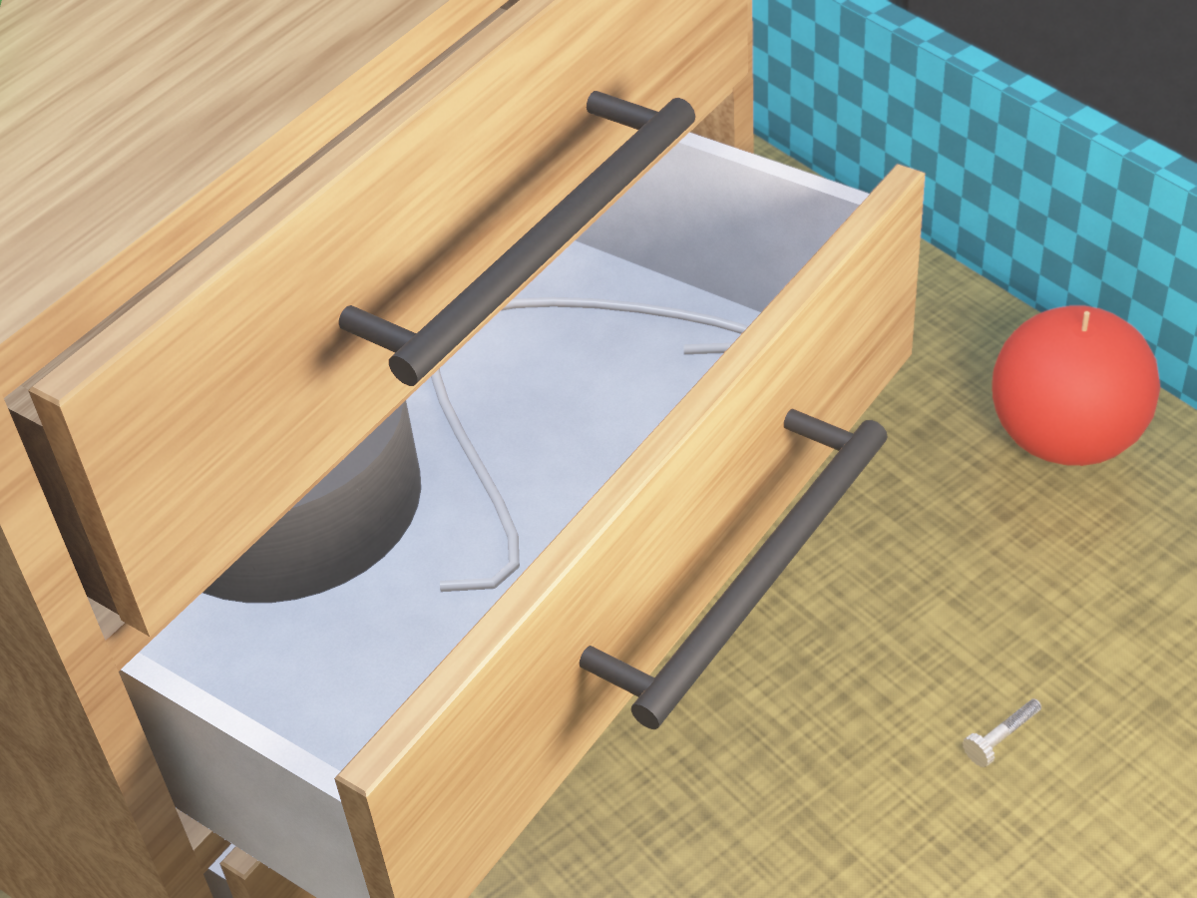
the bolt at 987,743 z distance from camera	29.4 inches
range to point 685,262	30.7 inches
sensor-to-point 381,632 distance	26.0 inches
point 667,468 range from camera	23.1 inches
point 45,372 distance from viewpoint	23.8 inches
point 487,310 distance from lens	21.3 inches
point 125,682 distance to camera	22.2 inches
point 277,385 depth	20.7 inches
